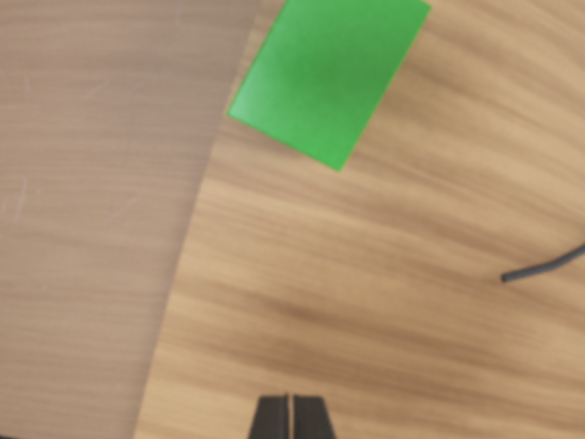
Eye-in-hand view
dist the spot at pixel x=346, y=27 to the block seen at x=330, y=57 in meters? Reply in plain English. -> About 0.010 meters, straight-line.
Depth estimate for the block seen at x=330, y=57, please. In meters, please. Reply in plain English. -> About 0.134 meters from the camera.
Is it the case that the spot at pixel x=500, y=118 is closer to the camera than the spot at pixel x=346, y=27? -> no
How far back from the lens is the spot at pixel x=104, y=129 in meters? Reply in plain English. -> 0.167 meters.
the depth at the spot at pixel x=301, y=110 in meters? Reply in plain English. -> I'd estimate 0.138 meters.
